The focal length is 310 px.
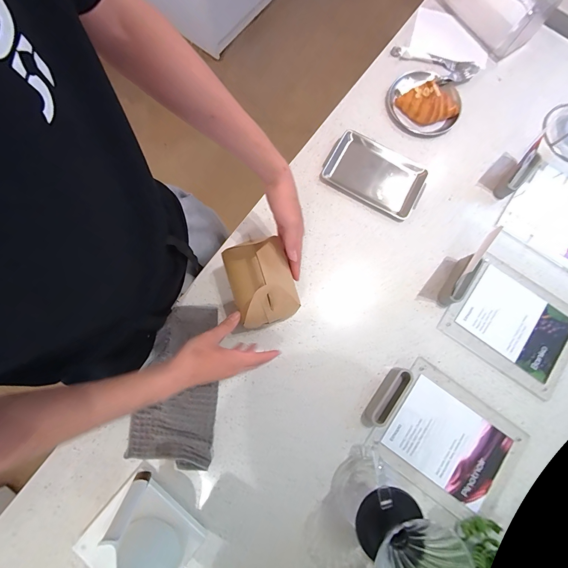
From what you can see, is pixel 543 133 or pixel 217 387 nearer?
pixel 217 387

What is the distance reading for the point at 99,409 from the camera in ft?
1.230

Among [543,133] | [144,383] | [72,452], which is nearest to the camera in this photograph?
[144,383]

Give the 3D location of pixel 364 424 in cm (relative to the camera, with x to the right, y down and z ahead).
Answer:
(14.9, 26.0, 57.3)

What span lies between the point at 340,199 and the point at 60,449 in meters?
0.699

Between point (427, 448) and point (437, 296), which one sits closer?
point (427, 448)

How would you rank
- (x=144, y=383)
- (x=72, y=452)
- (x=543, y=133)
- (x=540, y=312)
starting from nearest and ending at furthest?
(x=144, y=383)
(x=72, y=452)
(x=540, y=312)
(x=543, y=133)

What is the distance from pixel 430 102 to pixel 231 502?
2.846 ft

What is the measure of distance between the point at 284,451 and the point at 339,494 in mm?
119

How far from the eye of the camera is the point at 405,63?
2.338ft

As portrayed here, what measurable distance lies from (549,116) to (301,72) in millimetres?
1649

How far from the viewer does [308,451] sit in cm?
55.7

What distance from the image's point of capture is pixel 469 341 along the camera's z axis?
0.604m

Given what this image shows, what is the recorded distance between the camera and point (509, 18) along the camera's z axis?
2.187 ft

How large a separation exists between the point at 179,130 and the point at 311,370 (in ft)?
3.177

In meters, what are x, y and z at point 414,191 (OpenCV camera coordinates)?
(0.276, -0.195, 0.652)

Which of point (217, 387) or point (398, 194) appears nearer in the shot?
point (217, 387)

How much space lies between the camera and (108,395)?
0.386m

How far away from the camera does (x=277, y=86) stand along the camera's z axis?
6.547ft

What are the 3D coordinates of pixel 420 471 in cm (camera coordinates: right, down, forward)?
(24.4, 33.6, 55.3)

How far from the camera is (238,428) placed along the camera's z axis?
56.2cm

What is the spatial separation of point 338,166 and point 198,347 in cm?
46.8

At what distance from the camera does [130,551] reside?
0.412 metres
